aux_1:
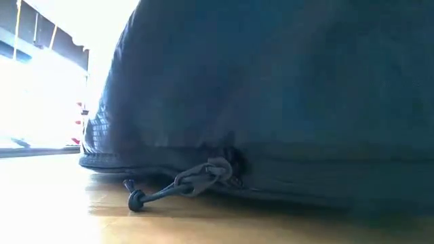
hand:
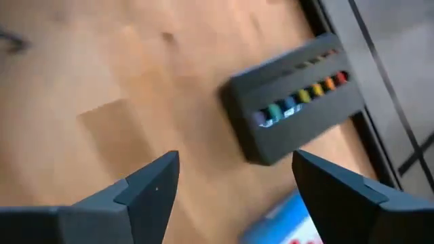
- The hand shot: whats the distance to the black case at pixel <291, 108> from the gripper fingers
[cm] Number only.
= 16
